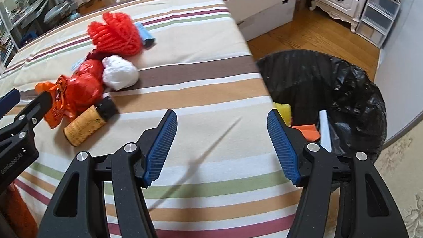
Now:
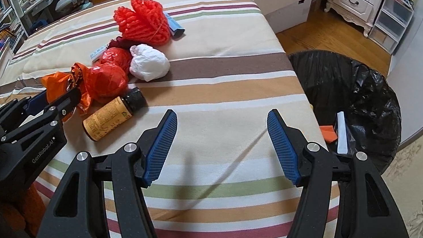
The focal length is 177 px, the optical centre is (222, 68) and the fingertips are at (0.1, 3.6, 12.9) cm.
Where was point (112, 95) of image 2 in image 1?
[88, 104]
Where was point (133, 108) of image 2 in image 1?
[106, 115]
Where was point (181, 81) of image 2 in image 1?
[149, 88]
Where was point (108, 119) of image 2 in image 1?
[84, 125]
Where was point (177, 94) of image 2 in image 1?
[144, 101]
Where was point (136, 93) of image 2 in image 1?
[108, 101]
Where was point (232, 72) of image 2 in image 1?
[197, 78]
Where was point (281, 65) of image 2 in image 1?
[245, 68]
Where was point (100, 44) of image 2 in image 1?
[81, 56]
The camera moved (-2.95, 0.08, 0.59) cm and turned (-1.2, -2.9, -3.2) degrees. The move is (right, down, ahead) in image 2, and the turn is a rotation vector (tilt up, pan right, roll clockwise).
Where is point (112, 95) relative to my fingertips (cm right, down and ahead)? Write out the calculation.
Match in image 1: (88, 104)
Lens distortion: too large to triangulate
Depth by eye ≈ 14.4 cm
Right of the camera ≈ -10.6 cm
Down from the camera ≈ 2.5 cm
Offset = (right, down, depth) - fingertips = (-10.6, 2.5, 14.4) - (0.1, 3.6, 12.9) = (-10.7, -1.1, 1.5) cm
Is that point where the fingertips would close? no
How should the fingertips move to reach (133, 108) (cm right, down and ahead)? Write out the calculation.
Match in image 1: (106, 115)
Lens distortion: too large to triangulate
Depth by eye ≈ 14.4 cm
Right of the camera ≈ -8.2 cm
Down from the camera ≈ 3.6 cm
Offset = (right, down, depth) - fingertips = (-8.2, 3.6, 14.4) - (0.1, 3.6, 12.9) = (-8.3, 0.0, 1.5) cm
Is that point where the fingertips would close? no
